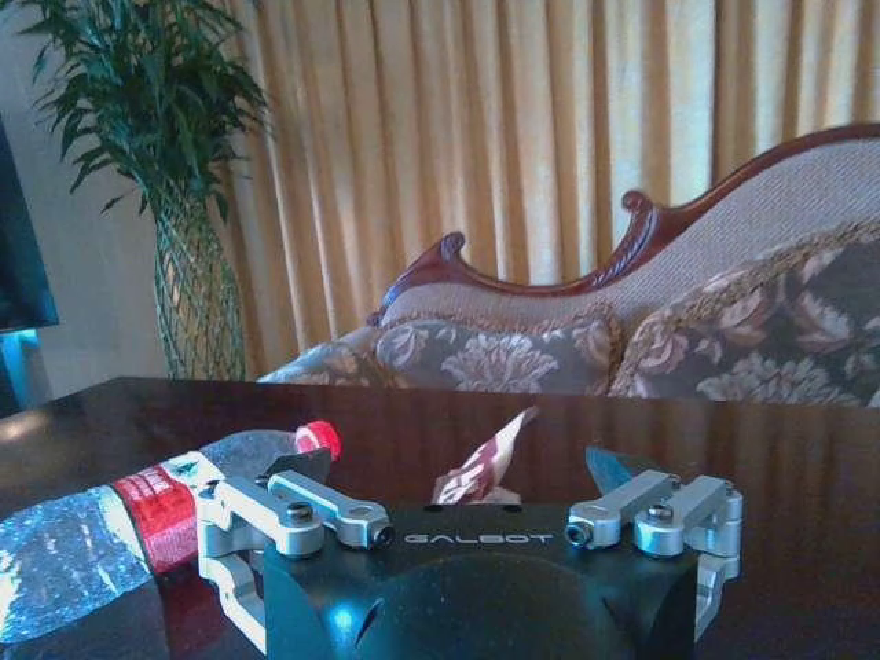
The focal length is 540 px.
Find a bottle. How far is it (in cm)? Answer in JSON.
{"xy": [74, 550], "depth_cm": 27.2}
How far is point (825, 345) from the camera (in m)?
1.171
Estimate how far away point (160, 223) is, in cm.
193.3
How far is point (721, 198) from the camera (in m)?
1.465
